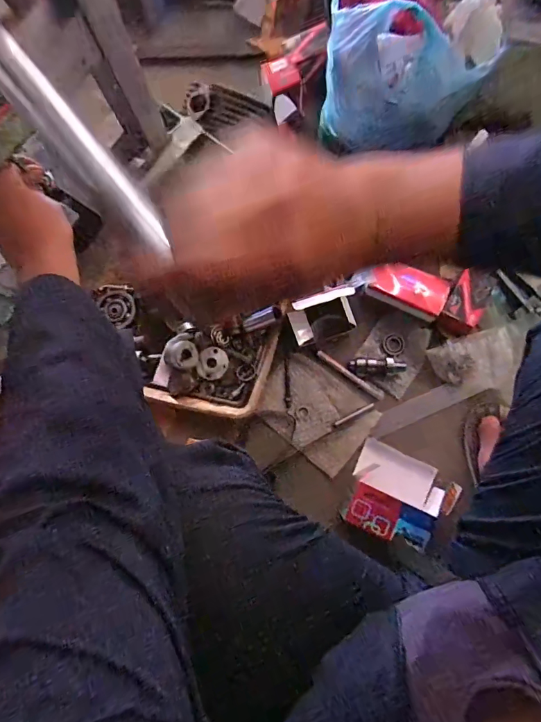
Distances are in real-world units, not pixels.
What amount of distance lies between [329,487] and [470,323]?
0.348m

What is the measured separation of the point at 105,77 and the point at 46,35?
0.060 meters

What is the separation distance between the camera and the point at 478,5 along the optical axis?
0.485 metres

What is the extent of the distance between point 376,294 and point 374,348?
0.097m

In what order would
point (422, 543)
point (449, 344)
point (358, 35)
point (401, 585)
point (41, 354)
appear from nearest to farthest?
point (41, 354)
point (401, 585)
point (358, 35)
point (422, 543)
point (449, 344)

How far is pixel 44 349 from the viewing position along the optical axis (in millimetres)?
331

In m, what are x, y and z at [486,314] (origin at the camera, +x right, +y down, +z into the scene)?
(0.380, -0.081, 0.718)

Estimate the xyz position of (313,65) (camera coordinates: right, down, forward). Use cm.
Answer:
(8.0, -54.0, 75.0)

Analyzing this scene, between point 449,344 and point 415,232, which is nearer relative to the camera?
point 415,232

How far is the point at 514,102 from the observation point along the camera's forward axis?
65.2cm

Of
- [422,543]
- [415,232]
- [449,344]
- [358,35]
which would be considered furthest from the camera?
[449,344]

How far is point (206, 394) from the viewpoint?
0.701m

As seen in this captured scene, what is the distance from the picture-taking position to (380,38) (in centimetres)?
47.3

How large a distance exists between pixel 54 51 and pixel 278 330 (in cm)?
44.8

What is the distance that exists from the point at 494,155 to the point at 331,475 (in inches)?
24.54

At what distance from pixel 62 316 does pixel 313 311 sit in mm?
438

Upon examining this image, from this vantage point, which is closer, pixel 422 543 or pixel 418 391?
pixel 422 543

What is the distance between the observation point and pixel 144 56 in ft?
2.798

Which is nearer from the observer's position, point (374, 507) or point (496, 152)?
point (374, 507)

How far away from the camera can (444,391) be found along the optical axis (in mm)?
694

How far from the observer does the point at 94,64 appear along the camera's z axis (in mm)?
415

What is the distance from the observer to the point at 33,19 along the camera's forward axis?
36.5 cm

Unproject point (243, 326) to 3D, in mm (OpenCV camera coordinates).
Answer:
(-46, -57, 706)
